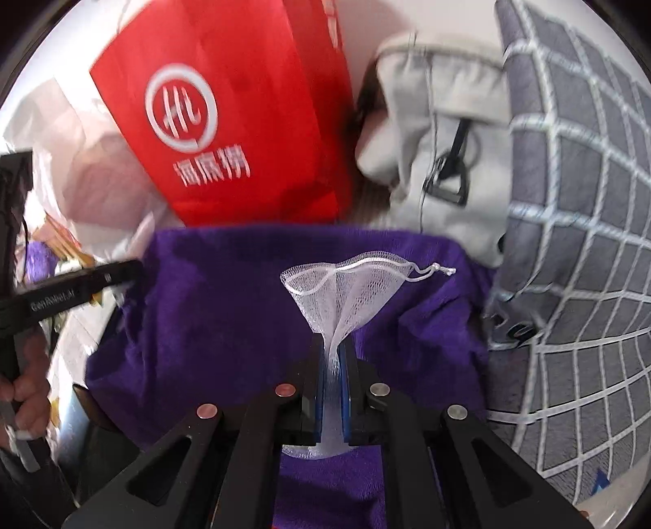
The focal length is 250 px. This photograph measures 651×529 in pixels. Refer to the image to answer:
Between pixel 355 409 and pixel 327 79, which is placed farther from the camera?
pixel 327 79

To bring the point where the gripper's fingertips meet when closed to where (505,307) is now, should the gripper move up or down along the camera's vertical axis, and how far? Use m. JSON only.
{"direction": "up", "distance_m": 0.020}

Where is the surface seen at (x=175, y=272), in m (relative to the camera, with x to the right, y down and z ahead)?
(-0.176, -0.005, 0.246)

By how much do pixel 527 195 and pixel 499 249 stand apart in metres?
0.087

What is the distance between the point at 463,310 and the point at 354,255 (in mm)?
94

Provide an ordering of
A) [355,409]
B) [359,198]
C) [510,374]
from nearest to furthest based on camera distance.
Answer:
[355,409] < [510,374] < [359,198]

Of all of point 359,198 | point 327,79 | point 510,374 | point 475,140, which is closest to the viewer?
point 510,374

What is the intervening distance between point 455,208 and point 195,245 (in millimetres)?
246

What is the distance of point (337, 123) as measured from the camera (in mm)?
179

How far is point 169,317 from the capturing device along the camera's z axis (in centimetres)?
21.7

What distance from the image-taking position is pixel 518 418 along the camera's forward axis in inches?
3.42

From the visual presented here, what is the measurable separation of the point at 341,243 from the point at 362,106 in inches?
5.49

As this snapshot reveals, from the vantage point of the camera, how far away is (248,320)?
19.9 centimetres

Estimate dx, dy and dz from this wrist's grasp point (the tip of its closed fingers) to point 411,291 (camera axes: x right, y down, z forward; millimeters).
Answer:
(52, -27, 33)

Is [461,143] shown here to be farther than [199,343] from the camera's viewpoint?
No

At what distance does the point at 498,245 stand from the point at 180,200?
0.326m

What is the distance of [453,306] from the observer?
0.458ft

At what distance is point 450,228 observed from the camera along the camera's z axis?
0.168m

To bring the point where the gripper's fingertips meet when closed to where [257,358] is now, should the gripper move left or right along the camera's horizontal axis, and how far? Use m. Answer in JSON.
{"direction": "left", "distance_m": 0.057}

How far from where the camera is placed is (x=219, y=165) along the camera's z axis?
0.193m

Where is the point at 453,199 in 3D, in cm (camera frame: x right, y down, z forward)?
(8.6, -5.4, 15.6)

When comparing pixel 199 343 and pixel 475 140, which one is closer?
pixel 475 140

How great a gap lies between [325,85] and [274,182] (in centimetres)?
9.2

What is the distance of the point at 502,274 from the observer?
4.33 inches

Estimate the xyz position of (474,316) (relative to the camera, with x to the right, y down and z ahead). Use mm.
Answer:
(88, 25, 136)

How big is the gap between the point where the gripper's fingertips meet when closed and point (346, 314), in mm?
18

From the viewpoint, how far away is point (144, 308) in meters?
0.221
